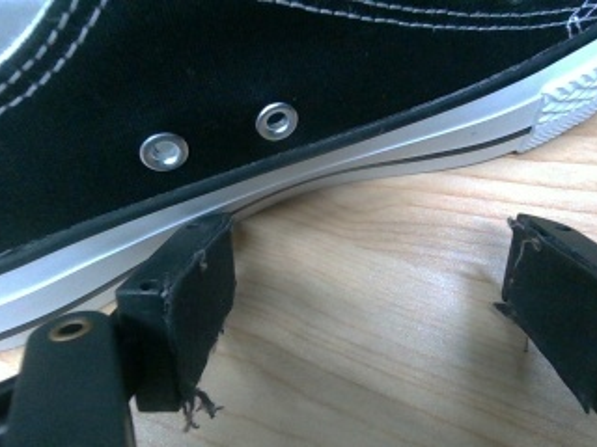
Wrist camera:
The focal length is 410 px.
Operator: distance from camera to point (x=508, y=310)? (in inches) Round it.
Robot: approx. 4 inches
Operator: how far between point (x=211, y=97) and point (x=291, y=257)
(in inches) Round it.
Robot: approx. 2 inches
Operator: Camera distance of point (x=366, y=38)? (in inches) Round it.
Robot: approx. 3 inches
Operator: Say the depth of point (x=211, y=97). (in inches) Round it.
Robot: approx. 3 inches
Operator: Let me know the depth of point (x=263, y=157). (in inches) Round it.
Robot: approx. 3 inches
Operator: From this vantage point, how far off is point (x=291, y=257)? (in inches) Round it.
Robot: approx. 4 inches
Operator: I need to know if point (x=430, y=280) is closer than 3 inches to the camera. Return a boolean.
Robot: false
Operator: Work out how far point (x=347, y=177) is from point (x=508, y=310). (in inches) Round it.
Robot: approx. 2 inches
